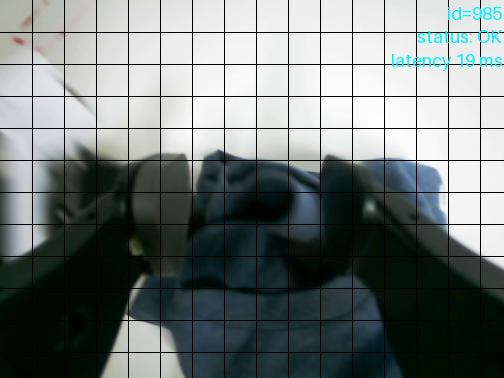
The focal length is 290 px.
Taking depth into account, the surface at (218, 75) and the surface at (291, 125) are 107 millimetres apart.
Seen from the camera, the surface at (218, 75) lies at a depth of 329 millimetres.
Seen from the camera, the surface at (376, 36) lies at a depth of 329 millimetres.
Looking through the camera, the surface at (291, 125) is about 297 millimetres away.
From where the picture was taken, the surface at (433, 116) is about 286 millimetres away.
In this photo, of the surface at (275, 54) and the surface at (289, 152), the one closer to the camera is the surface at (289, 152).
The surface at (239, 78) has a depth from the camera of 325 millimetres.
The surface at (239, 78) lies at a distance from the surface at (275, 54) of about 51 millimetres.
